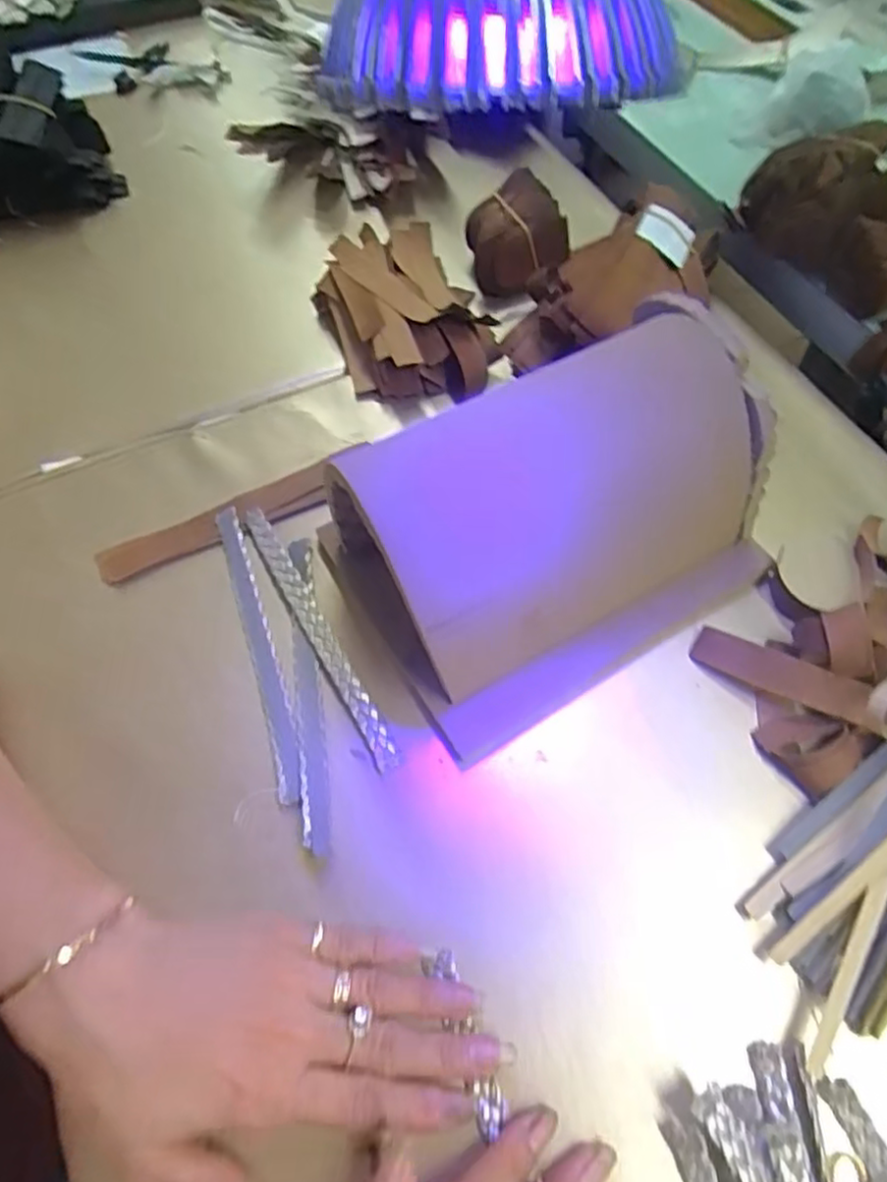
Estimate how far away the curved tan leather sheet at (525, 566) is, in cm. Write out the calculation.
Edges: (387, 647), (770, 412)
Physical size ≈ 22.2 cm
Apparent size = sqrt((770 - 387)^2 + (647 - 412)^2) = 449 px
Focal length ≈ 680 px
Distance from the camera = focal length * physical size / apparent size = 680 * 22.2 / 449 = 33.6 cm
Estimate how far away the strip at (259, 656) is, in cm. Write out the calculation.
Edges: (230, 508), (296, 805)
Physical size ≈ 15.9 cm
Apparent size = sqrt((296 - 230)^2 + (805 - 508)^2) = 304 px
Distance from the camera = focal length * physical size / apparent size = 680 * 15.9 / 304 = 35.6 cm
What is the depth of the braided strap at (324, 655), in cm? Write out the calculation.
Edges: (249, 510), (391, 769)
Physical size ≈ 15.6 cm
Apparent size = sqrt((391 - 249)^2 + (769 - 510)^2) = 295 px
Distance from the camera = focal length * physical size / apparent size = 680 * 15.6 / 295 = 36.0 cm
